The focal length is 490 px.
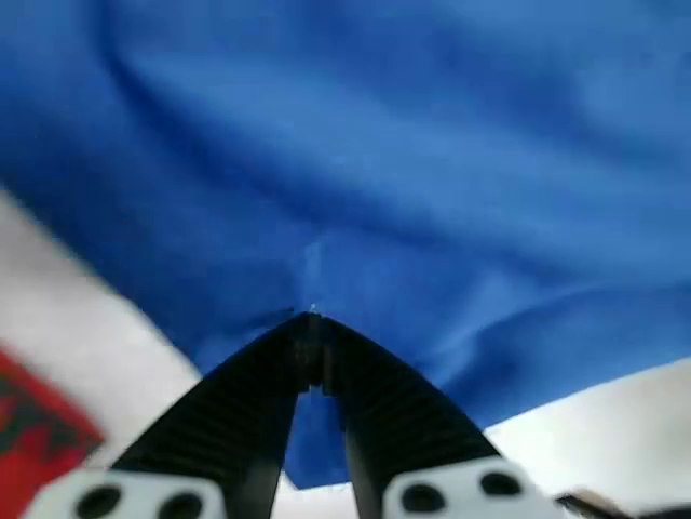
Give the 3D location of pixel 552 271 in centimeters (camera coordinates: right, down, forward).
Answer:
(5.8, 0.5, 13.0)

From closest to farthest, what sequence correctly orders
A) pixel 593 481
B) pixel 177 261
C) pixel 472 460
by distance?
pixel 472 460 < pixel 177 261 < pixel 593 481

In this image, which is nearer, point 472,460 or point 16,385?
point 472,460

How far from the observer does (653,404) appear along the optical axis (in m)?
0.18

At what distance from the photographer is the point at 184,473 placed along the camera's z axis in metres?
0.08

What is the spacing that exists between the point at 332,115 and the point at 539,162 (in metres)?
0.05

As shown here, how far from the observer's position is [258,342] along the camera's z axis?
0.12 metres

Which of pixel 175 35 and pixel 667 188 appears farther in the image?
pixel 667 188

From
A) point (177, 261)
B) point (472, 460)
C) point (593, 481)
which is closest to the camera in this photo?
point (472, 460)

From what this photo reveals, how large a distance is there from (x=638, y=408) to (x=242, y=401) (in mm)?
158

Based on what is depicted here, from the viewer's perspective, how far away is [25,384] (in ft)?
0.41

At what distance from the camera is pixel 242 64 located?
9.5cm

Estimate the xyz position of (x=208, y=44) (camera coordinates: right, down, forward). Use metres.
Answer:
(-0.023, -0.039, 0.092)

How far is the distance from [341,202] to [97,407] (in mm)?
93

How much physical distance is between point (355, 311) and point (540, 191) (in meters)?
0.06

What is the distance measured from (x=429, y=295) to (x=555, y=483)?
0.494 feet

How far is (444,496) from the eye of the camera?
0.07 metres

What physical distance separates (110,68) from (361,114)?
1.95 inches

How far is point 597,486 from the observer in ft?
0.76

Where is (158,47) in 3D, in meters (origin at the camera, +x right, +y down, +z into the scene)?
(-0.032, -0.038, 0.090)

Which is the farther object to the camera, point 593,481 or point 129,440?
point 593,481

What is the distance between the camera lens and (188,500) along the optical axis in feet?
0.24

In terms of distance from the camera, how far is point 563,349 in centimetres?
14.4
